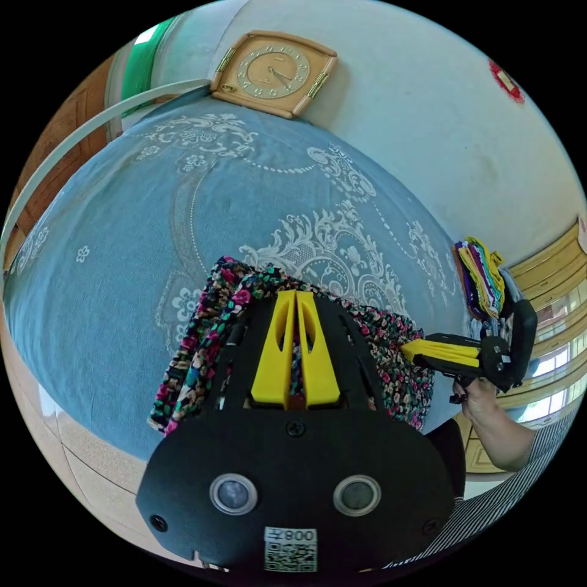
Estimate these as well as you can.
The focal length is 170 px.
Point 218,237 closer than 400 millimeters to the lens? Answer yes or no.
Yes.
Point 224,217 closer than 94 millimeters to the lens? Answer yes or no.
No.
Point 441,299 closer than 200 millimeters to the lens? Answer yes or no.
No.
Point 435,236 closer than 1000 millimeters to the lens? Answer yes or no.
Yes.
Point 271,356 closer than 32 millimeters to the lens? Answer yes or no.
No.
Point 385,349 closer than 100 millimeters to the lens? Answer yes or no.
No.
